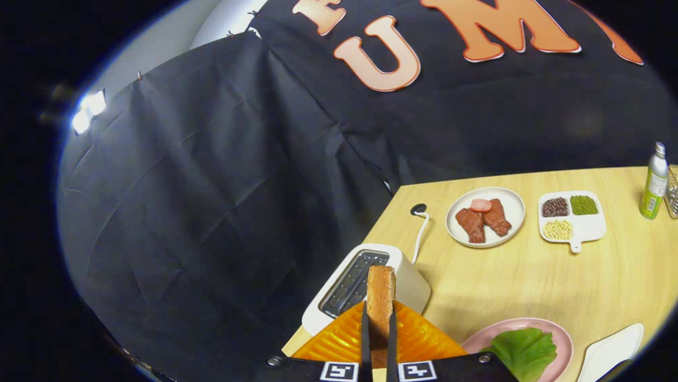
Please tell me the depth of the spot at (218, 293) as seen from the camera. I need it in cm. 69.6 centimetres
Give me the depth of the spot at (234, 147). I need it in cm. 82.2 centimetres
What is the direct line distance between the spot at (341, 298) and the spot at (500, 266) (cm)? 31.6 centimetres
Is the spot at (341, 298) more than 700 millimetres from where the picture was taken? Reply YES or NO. NO
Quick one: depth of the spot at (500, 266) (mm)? 329 millimetres
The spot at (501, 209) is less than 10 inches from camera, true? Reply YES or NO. NO
